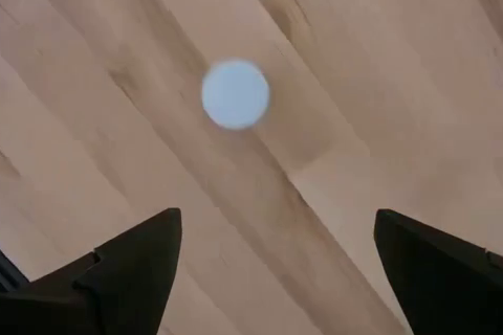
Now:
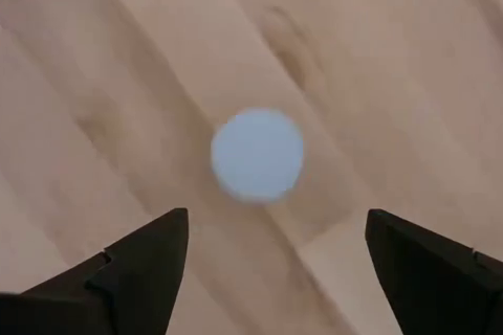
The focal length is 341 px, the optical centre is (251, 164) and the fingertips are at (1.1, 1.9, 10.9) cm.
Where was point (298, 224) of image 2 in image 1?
[289, 155]
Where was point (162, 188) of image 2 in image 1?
[177, 125]
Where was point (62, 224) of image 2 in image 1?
[106, 157]
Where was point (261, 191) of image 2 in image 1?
[237, 120]
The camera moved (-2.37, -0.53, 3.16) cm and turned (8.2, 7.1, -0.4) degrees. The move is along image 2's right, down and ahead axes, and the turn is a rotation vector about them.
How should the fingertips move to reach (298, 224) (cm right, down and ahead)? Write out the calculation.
In image 1: (289, 155)
Lens distortion: small
Corrected for the turn = (289, 155) rotated by (-8.2, -7.1, 0.4) degrees = (247, 204)
Shift in x = 247 − 298 = -51 px
Pixels from centre = 247 − 251 = -4 px
Depth = (focal length × move right − pixels from centre × move ahead) / shift = (341 × (-2.37) − (-4) × 3.16) / (-51) = (-808.17 − (-12.64)) / (-51) = -795.53 / (-51) = 15.6 cm
Right of the camera = (x − centre x) × depth / focal length = (298 − 251) × 15.6 / 341 = 2.2 cm
Down from the camera = (y − centre y) × depth / focal length = (224 − 164) × 15.6 / 341 = 2.7 cm
Offset = (right, down, depth) − fingertips = (2.2, 2.7, 15.6) − (1.1, 1.9, 10.9) = (1.1, 0.8, 4.7) cm
Between the fingers? no
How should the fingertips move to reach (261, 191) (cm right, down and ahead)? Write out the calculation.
In image 1: (237, 120)
Lens distortion: small
Corrected for the turn = (237, 120) rotated by (-8.2, -7.1, 0.4) degrees = (195, 169)
Shift in x = 195 − 261 = -66 px
Pixels from centre = 195 − 251 = -56 px
Depth = (focal length × move right − pixels from centre × move ahead) / shift = (341 × (-2.37) − (-56) × 3.16) / (-66) = (-808.17 − (-176.96)) / (-66) = -631.21 / (-66) = 9.6 cm
Right of the camera = (x − centre x) × depth / focal length = (261 − 251) × 9.6 / 341 = 0.3 cm
Down from the camera = (y − centre y) × depth / focal length = (191 − 164) × 9.6 / 341 = 0.8 cm
Offset = (right, down, depth) − fingertips = (0.3, 0.8, 9.6) − (1.1, 1.9, 10.9) = (-0.8, -1.1, -1.3) cm
Between the fingers? maybe
